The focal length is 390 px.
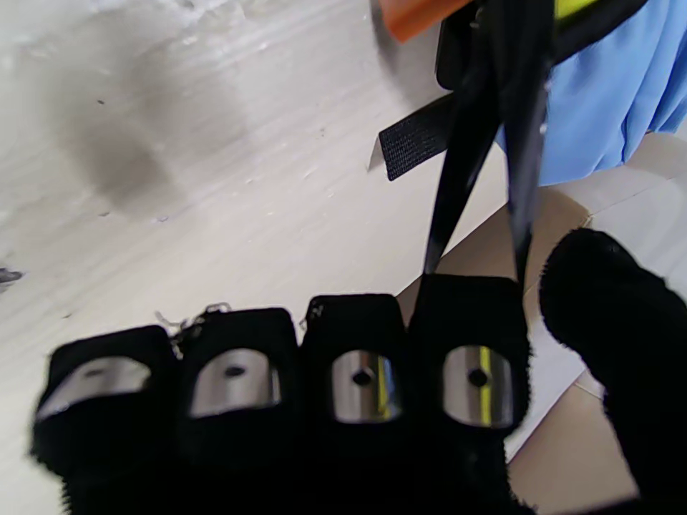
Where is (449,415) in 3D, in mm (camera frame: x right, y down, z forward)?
(16, 24, 57)

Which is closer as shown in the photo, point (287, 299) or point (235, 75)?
point (235, 75)

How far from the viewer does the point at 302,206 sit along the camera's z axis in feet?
0.60

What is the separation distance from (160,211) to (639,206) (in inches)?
21.15

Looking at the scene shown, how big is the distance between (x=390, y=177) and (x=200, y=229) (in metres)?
0.11

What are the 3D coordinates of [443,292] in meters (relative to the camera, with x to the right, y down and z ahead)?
(0.019, 0.007, 0.074)

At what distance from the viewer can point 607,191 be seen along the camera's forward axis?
471 millimetres

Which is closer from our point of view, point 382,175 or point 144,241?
point 144,241

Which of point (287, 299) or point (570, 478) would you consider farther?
point (570, 478)

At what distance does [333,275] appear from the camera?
0.25 m

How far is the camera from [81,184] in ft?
0.37

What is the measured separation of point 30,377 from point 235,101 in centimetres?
12.3

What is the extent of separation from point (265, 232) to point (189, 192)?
0.05m

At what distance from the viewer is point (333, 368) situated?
65mm

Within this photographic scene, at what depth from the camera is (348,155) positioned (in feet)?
0.59

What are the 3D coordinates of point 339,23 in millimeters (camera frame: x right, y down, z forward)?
(-1, -78, 130)

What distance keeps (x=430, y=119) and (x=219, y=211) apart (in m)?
0.12

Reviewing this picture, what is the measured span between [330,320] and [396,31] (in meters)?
0.12

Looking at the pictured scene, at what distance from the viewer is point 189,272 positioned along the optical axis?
164 mm

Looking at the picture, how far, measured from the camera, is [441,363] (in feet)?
0.20

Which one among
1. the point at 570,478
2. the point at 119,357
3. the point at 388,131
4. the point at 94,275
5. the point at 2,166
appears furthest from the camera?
the point at 570,478

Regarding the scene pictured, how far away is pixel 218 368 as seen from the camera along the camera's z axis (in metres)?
0.06

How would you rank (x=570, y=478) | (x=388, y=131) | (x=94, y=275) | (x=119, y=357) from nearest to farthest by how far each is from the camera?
(x=119, y=357), (x=94, y=275), (x=388, y=131), (x=570, y=478)
